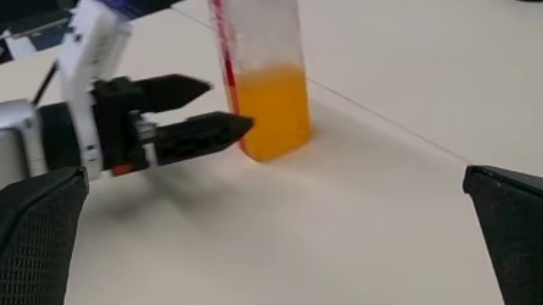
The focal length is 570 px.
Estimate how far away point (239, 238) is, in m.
0.358
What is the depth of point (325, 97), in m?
0.493
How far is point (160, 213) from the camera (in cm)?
39.1
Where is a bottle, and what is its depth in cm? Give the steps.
Pixel: (253, 2)
Edges: (221, 55), (299, 40)
Size in pixels = sqrt((299 - 221)**2 + (55 - 40)**2) = 79 px
Physical size ~ 5.5 cm
Depth = focal length * physical size / size in pixels = 570 * 5.5 / 79 = 39.7 cm
